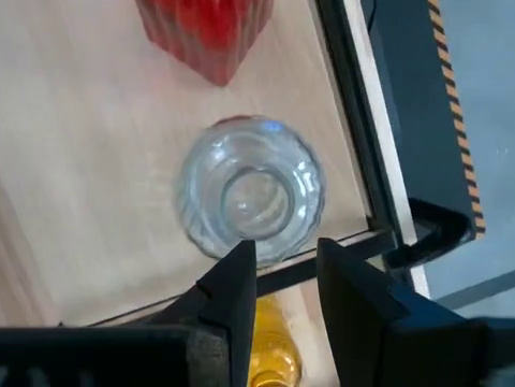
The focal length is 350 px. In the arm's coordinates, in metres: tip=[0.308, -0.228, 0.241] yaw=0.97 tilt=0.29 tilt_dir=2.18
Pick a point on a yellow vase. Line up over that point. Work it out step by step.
Yellow vase: pixel (275, 358)
Where the gripper would land: (263, 221)
Gap right in the picture ≈ 0.023 m
Gap up in the picture ≈ -0.131 m
Picture right, in the arm's axes = (cos(yaw), sin(yaw)) = (cos(0.97), sin(0.97)) = (0.565, 0.825)
Picture up, in the arm's axes = (-sin(yaw), cos(yaw)) = (-0.825, 0.565)
Move = gap right · picture right + gap up · picture up = 0.023 · (0.565, 0.825) + (-0.131) · (-0.825, 0.565) = (0.121, -0.055) m
Target = tip + move = (0.308, -0.228) + (0.121, -0.055) = (0.429, -0.283) m
Length of the move = √(0.121² + (-0.055)²) = 0.133 m
Already lined up (within 0.02 m)? 0.133 ≥ 0.02, so no
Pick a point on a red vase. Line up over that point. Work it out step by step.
Red vase: pixel (206, 30)
Where the gripper would land: (263, 221)
Gap right in the picture ≈ -0.026 m
Gap up in the picture ≈ 0.079 m
Picture right, in the arm's axes = (cos(yaw), sin(yaw)) = (cos(0.97), sin(0.97)) = (0.565, 0.825)
Picture up, in the arm's axes = (-sin(yaw), cos(yaw)) = (-0.825, 0.565)
Move = gap right · picture right + gap up · picture up = -0.026 · (0.565, 0.825) + 0.079 · (-0.825, 0.565) = (-0.080, 0.023) m
Target = tip + move = (0.308, -0.228) + (-0.080, 0.023) = (0.228, -0.205) m
Length of the move = √((-0.080)² + 0.023²) = 0.083 m
Already lined up (within 0.02 m)? 0.083 ≥ 0.02, so no
